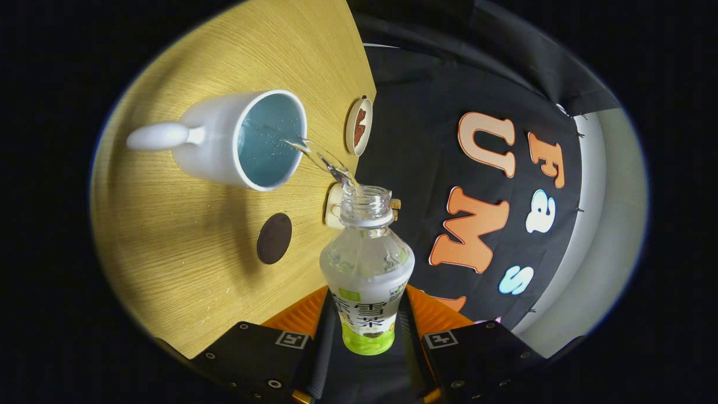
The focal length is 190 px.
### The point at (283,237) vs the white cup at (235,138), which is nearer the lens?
white cup at (235,138)

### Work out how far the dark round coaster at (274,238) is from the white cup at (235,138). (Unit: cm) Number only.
26

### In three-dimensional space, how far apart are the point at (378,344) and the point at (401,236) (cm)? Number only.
63

